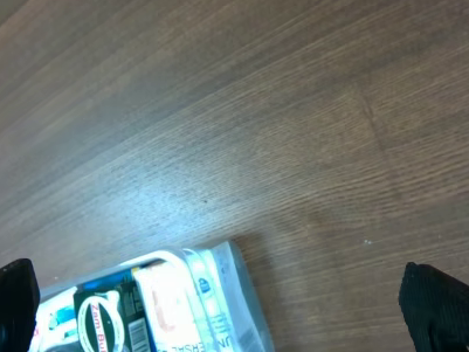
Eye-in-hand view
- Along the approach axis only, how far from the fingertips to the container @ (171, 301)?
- 14.8 centimetres
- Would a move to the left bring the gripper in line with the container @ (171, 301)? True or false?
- True
